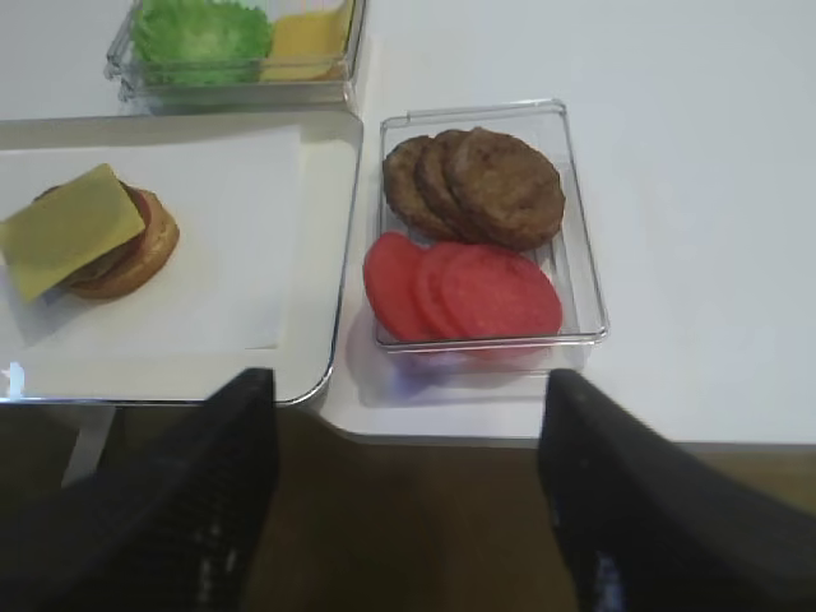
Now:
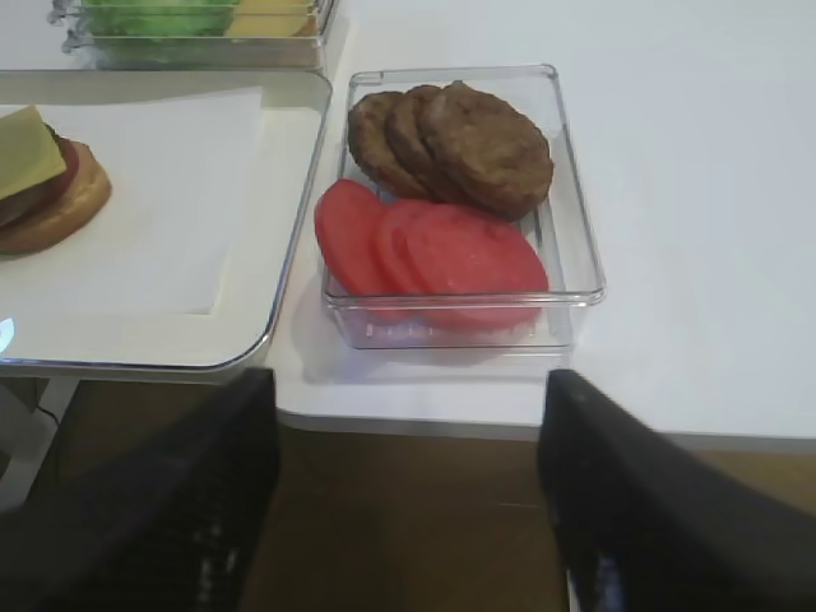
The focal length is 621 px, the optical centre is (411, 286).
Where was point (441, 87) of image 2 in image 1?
[463, 132]
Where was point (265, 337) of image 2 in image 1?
[328, 374]
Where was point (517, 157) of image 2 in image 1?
[532, 195]
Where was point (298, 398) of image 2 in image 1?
[356, 420]
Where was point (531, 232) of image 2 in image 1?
[546, 260]
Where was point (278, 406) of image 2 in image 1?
[339, 425]
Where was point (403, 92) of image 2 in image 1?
[429, 137]
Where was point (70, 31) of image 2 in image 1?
[125, 81]
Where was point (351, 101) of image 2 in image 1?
[383, 148]
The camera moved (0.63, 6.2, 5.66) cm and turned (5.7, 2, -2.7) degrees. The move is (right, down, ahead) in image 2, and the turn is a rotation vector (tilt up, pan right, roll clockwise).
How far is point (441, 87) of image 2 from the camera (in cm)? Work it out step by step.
In image 1: (463, 132)
Lens distortion: small
With the camera's turn undone = (463, 132) rotated by (-5.7, -2, 2.7) degrees = (446, 199)
Parallax in y = 199 - 87 = 112 px
Pixels from centre = 199 - 286 = -87 px
Depth = (focal length · move down - pixels from centre · move ahead) / parallax = (621 · 6.2 - (-87) · 5.66) / 112 = (3850.2 - (-492.42)) / 112 = 4342.62 / 112 = 38.8 cm
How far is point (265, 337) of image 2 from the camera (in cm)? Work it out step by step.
In image 1: (328, 374)
Lens distortion: small
With the camera's turn undone = (328, 374) rotated by (-5.7, -2, 2.7) degrees = (298, 434)
Parallax in y = 434 - 337 = 97 px
Pixels from centre = 434 - 286 = 148 px
Depth = (focal length · move down - pixels from centre · move ahead) / parallax = (621 · 6.2 - 148 · 5.66) / 97 = (3850.2 - 837.68) / 97 = 3012.52 / 97 = 31.1 cm
